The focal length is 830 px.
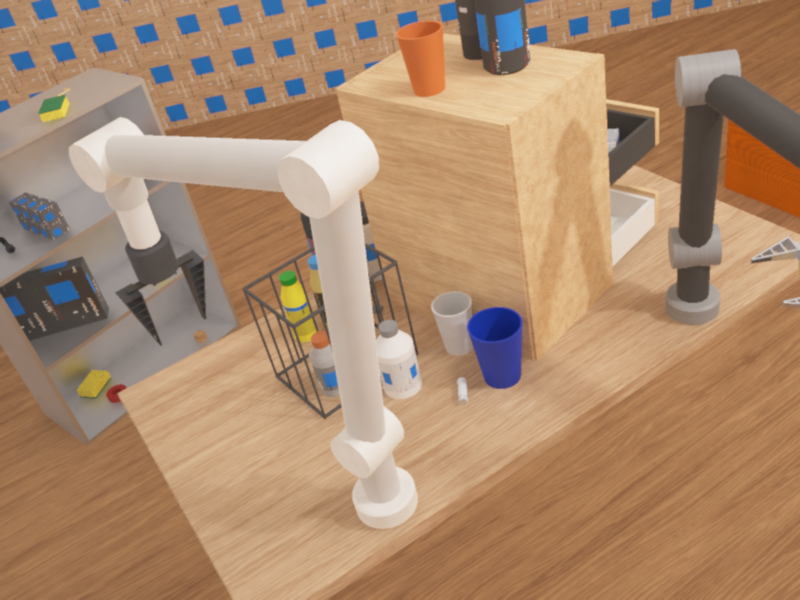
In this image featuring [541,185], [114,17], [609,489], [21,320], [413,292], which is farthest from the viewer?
[114,17]

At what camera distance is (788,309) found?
2540 millimetres

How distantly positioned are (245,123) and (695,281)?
3502mm

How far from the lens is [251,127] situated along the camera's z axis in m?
4.390

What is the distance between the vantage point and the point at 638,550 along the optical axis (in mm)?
1986

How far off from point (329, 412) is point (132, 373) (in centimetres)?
173.4

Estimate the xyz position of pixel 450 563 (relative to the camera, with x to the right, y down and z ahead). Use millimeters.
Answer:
(125, 655, 2056)

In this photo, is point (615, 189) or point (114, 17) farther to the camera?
point (114, 17)

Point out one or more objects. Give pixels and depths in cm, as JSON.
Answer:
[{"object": "bottle", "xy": [324, 364], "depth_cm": 134.9}]

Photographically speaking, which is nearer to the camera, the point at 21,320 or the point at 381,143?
the point at 381,143

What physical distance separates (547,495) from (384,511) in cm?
112.2

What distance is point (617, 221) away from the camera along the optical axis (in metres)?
1.616

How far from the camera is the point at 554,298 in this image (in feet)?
4.426

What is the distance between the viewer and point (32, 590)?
2234mm

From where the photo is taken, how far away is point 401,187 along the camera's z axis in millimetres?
1349

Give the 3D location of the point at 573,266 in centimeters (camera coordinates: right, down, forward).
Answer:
(28.6, -5.5, 136.3)

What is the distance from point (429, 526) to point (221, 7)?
3.663 m

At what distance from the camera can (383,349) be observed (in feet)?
4.291
